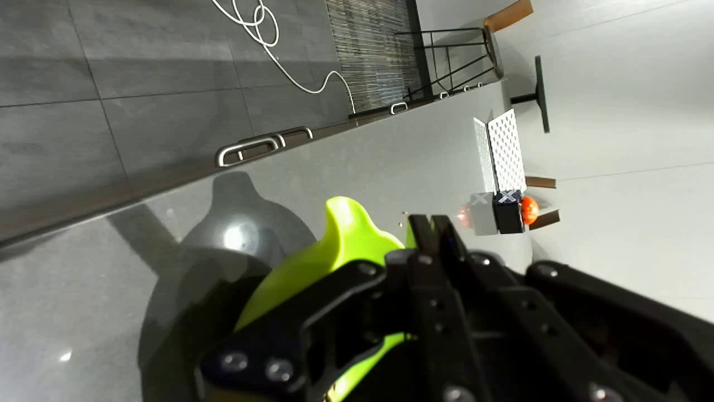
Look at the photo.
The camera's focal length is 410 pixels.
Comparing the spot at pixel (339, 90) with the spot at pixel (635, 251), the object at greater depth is the spot at pixel (635, 251).
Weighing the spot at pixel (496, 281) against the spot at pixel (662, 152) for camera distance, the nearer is the spot at pixel (496, 281).
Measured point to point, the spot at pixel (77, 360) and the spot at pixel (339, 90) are 2293 mm apart.
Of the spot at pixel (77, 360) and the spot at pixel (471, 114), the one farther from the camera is the spot at pixel (471, 114).
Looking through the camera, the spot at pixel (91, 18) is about 1128 mm away.
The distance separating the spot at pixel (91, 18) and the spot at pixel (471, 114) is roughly 1066 mm.
